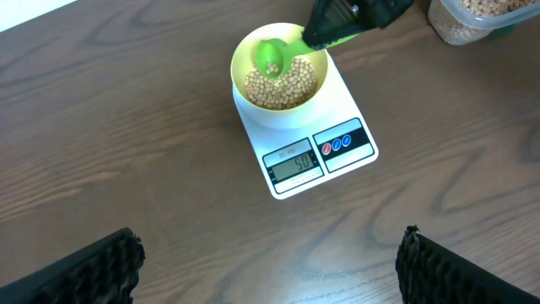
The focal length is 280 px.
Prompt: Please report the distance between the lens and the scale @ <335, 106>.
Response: 37.3 centimetres.

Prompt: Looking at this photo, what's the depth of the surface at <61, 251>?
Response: 37.7 centimetres.

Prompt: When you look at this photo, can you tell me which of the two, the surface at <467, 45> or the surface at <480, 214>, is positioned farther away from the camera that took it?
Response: The surface at <467, 45>.

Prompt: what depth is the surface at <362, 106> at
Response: 39.3 centimetres.

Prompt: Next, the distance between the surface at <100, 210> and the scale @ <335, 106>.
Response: 36.1 centimetres.

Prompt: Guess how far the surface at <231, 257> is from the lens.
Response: 35.6 centimetres.

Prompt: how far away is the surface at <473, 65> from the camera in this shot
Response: 39.5 centimetres.

